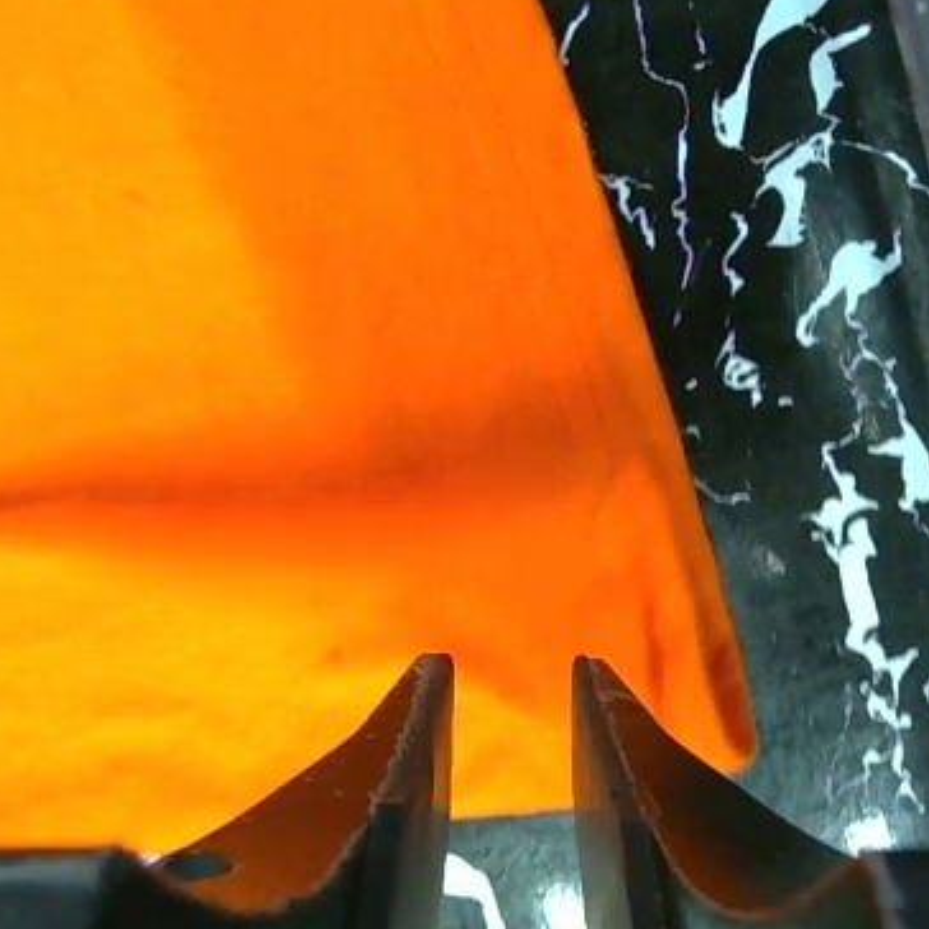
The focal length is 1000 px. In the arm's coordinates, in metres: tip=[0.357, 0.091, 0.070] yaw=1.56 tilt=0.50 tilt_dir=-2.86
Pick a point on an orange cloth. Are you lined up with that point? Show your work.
Orange cloth: at (172, 361)
Where the gripper would land: (554, 543)
Offset right in the image ≈ -0.075 m
Offset up in the image ≈ 0.035 m
Image right, in the arm's axes = (cos(yaw), sin(yaw)) = (cos(1.56), sin(1.56)) = (0.011, 1.000)
Image up, in the arm's axes = (-sin(yaw), cos(yaw)) = (-1.000, 0.011)
Move = offset right × image right + offset up × image up = -0.075 × (0.011, 1.000) + 0.035 × (-1.000, 0.011) = (-0.036, -0.075) m
New position = tip + move = (0.357, 0.091) + (-0.036, -0.075) = (0.321, 0.016) m
Distance to move = √((-0.036)² + (-0.075)²) = 0.083 m
Lined up (within 0.02 m)? 0.083 ≥ 0.02, so no
